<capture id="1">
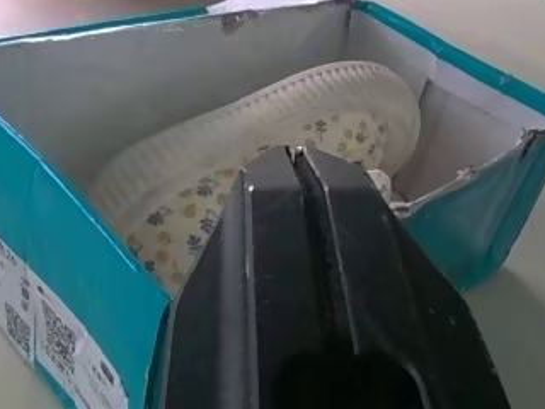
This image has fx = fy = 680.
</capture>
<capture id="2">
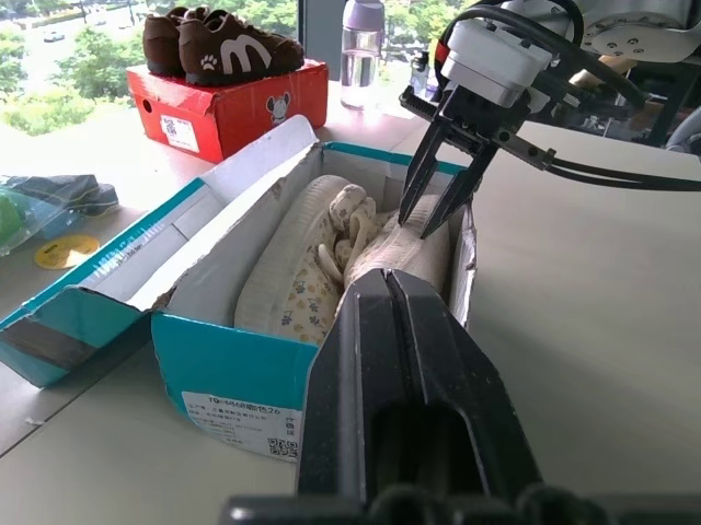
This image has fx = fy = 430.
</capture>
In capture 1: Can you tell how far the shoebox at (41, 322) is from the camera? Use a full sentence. In camera coordinates, the shoebox at (41, 322) has a depth of 20.1 centimeters.
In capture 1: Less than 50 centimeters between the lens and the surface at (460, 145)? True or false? true
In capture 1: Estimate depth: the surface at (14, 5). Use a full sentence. Relative to the camera, the surface at (14, 5) sits at a depth of 45.6 centimeters.
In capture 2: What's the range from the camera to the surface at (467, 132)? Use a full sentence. The surface at (467, 132) has a depth from the camera of 25.0 centimeters.
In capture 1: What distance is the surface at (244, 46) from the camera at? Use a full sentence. In camera coordinates, the surface at (244, 46) has a depth of 30.0 centimeters.
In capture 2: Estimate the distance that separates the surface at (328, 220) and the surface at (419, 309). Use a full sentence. The straight-line distance between the surface at (328, 220) and the surface at (419, 309) is 21.1 centimeters.
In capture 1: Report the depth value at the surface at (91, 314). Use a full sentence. The camera sees the surface at (91, 314) at a depth of 17.5 centimeters.
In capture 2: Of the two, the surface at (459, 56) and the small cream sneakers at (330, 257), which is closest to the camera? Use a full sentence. Of the surface at (459, 56) and the small cream sneakers at (330, 257), the one in front from the camera's view is the surface at (459, 56).
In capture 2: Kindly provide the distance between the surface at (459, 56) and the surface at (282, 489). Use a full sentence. The distance from the surface at (459, 56) to the surface at (282, 489) is 23.6 centimeters.
